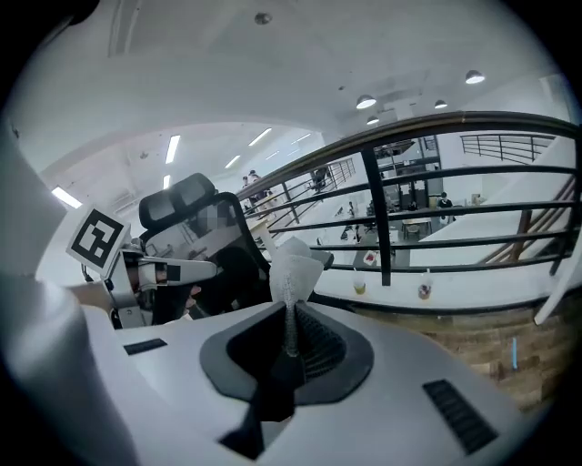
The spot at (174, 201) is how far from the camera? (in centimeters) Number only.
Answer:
49.3
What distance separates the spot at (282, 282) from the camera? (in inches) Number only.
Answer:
4.5
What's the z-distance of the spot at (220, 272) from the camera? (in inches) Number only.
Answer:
21.7
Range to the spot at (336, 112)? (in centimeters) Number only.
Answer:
326.1
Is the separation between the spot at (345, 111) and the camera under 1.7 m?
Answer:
no
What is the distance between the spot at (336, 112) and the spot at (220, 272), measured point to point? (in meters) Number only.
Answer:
5.013
